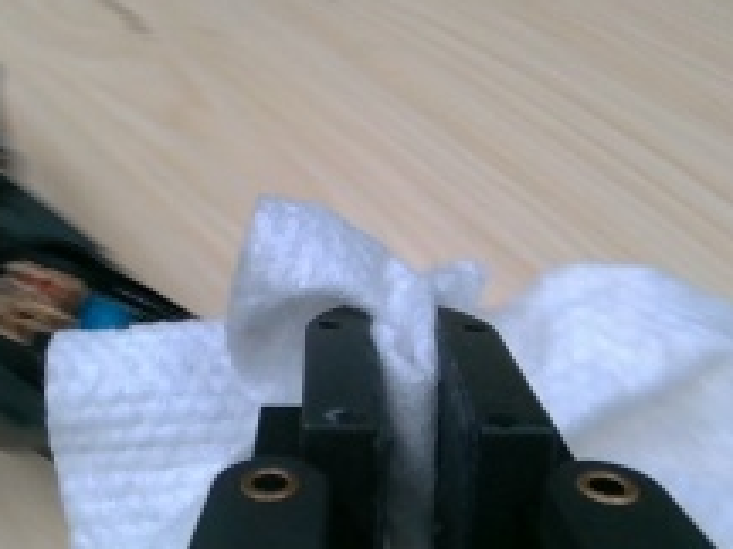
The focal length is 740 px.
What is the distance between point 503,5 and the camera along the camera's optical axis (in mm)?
345

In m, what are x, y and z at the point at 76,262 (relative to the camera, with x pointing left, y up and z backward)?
(0.059, 0.002, -0.147)

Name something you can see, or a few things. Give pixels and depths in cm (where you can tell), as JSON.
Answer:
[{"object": "white wipe", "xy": [660, 398]}, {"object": "car", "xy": [45, 303], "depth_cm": 13.7}]

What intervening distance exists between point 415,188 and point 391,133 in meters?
0.031

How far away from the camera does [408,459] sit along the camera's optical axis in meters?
0.090

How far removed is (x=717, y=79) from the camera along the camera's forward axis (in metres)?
0.310

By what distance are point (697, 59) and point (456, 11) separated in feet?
0.339

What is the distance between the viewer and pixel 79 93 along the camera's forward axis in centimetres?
28.4

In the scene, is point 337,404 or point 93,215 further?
point 93,215

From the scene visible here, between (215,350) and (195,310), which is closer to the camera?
(215,350)

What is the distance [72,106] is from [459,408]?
0.246 metres

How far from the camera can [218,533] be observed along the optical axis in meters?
0.058

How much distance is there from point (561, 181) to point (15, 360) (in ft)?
0.625

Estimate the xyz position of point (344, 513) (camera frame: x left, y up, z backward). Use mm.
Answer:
(2, -24, -71)

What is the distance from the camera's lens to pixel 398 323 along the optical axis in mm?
99

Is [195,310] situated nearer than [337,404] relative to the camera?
No

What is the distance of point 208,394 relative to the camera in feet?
0.356

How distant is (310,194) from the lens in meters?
0.251
